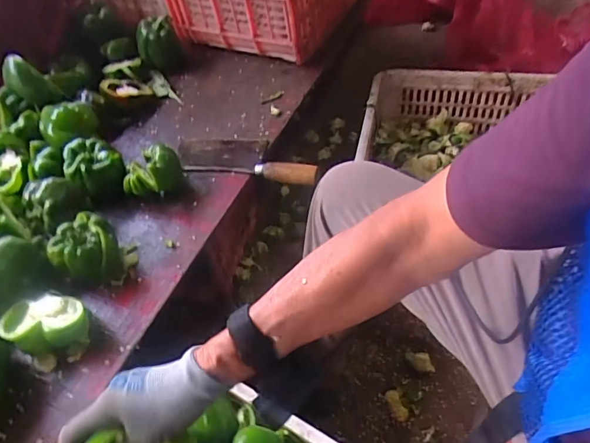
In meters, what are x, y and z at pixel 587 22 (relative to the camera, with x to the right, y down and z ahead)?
(0.950, -0.635, 1.471)

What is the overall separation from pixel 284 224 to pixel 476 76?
555mm

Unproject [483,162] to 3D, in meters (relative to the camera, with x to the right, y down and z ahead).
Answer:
(0.128, -0.038, 0.302)

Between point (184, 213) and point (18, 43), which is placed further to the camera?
point (18, 43)

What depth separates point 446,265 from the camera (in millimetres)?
368

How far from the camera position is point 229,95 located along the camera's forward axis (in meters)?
0.922

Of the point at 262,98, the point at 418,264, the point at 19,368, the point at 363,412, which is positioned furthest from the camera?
the point at 262,98

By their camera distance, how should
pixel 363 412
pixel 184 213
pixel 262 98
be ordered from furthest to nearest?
pixel 262 98, pixel 363 412, pixel 184 213

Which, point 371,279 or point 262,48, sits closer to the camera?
point 371,279

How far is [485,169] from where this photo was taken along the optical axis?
29.9 centimetres

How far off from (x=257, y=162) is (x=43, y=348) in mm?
412

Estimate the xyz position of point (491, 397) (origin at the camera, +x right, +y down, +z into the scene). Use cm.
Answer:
(21.2, 19.1, 45.4)

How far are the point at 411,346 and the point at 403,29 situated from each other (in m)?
1.057

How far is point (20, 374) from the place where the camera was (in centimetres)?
57.1

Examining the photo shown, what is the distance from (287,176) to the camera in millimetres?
736

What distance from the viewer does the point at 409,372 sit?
0.855 metres

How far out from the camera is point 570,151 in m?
0.248

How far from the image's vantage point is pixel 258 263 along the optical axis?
1.060 metres

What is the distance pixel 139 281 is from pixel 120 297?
0.032 metres

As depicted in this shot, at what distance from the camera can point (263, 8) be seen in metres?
0.919

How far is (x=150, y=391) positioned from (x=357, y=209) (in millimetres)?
335

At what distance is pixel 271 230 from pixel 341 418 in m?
0.466

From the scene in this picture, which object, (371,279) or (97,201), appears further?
(97,201)
